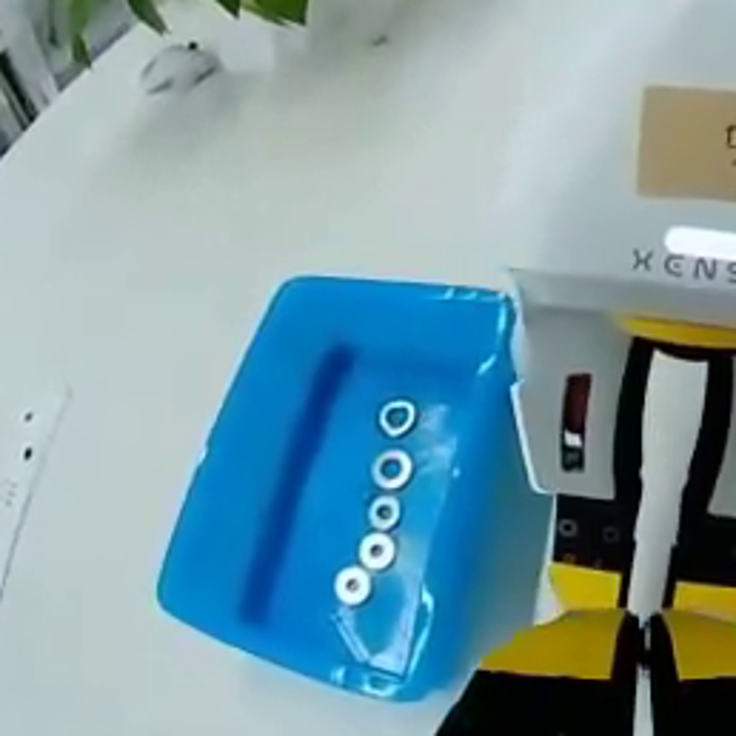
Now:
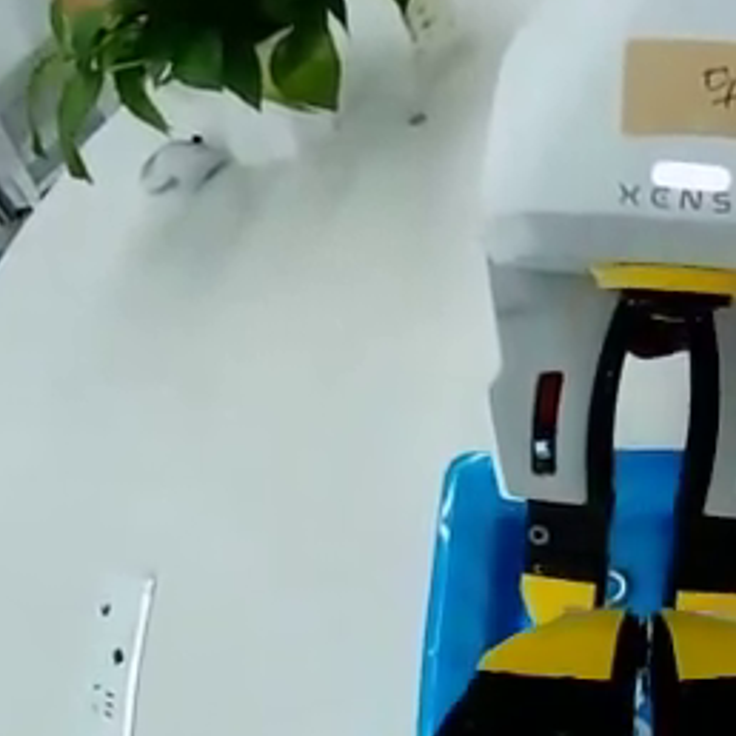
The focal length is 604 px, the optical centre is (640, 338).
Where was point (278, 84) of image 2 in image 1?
out of view
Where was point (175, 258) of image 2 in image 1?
[155, 145]
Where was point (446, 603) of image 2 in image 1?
[244, 396]
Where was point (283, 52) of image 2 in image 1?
out of view
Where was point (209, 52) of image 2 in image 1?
out of view
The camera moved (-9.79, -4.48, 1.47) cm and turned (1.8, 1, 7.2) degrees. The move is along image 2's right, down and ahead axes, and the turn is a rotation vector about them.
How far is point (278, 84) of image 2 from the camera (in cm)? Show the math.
In image 1: out of view, so can't triangulate
Depth ≈ 36.7 cm
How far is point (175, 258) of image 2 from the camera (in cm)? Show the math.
In image 1: (155, 145)
Lens distortion: too large to triangulate
Depth ≈ 41.2 cm
